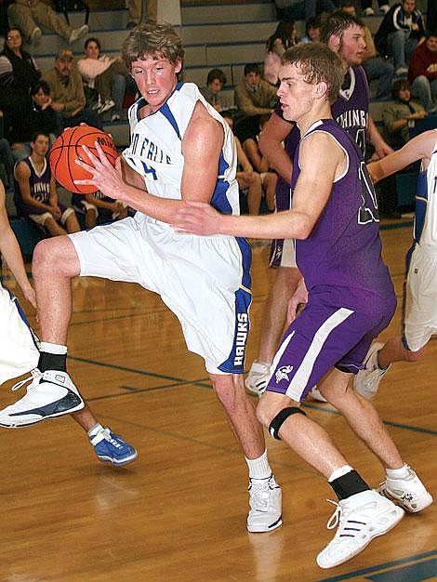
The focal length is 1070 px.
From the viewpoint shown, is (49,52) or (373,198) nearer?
(373,198)

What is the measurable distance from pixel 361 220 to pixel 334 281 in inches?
8.8

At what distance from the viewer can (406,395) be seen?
573 cm

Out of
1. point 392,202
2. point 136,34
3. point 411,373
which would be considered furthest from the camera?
point 392,202

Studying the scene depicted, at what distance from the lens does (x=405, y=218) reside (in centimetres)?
1355

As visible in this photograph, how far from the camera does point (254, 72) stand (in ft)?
45.3

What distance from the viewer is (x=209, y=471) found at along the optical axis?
4.59 meters

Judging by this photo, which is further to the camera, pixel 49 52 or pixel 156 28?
pixel 49 52

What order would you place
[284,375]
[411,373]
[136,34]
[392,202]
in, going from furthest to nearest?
[392,202] > [411,373] > [136,34] > [284,375]

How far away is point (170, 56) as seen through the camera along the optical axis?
13.6 ft

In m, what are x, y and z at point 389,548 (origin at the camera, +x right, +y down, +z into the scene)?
(0.58, 0.88, 3.63)

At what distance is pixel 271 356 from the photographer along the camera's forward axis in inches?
232

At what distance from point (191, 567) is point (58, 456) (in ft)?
5.06

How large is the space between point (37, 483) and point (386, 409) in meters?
1.88

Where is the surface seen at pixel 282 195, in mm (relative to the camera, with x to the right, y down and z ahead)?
(344, -515, 5770)

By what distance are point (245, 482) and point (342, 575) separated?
106 centimetres

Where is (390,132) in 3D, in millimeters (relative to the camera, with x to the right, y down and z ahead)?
(2323, -2135, 14375)

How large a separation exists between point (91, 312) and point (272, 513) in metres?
4.93

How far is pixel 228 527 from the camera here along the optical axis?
3.94 metres

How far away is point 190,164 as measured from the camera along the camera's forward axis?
13.0ft

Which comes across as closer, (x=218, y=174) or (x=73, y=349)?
(x=218, y=174)

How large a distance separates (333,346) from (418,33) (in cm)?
1339

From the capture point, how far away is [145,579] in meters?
3.46
